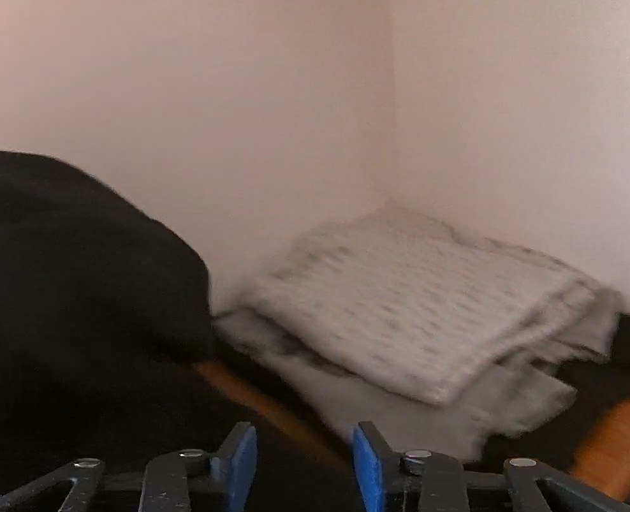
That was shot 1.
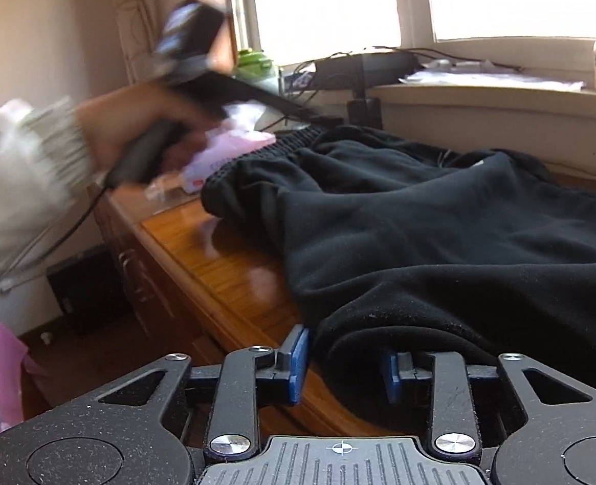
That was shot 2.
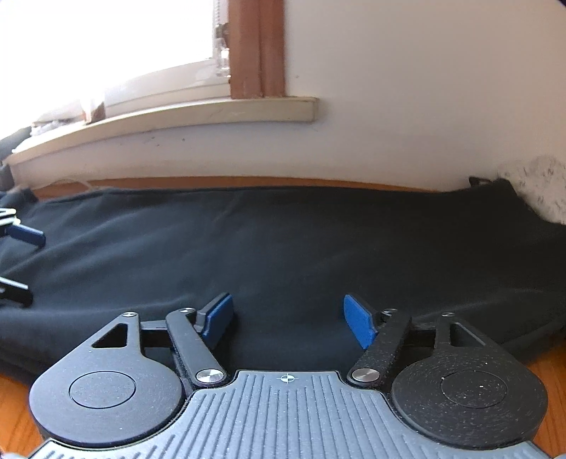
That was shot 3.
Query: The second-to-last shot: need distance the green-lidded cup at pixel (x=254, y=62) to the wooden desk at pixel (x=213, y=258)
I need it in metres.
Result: 0.475
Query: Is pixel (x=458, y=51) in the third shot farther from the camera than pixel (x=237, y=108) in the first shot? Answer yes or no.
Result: No
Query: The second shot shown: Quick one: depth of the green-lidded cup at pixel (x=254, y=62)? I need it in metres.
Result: 0.697
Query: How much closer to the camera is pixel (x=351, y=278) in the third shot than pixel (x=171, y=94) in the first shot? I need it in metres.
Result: 0.299
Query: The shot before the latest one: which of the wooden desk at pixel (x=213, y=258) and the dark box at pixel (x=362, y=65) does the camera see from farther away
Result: dark box
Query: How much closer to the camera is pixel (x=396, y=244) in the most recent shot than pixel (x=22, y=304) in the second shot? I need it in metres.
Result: 1.569
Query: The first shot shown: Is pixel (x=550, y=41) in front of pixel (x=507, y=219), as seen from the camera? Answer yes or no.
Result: Yes
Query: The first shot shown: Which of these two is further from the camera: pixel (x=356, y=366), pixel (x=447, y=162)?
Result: pixel (x=447, y=162)
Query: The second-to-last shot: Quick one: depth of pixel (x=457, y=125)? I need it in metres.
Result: 0.521
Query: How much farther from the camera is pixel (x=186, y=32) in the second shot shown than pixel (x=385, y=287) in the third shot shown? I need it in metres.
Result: 0.110
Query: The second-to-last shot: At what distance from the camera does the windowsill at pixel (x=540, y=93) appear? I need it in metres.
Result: 0.379
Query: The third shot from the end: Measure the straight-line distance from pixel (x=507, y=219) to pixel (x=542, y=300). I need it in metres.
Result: 0.174
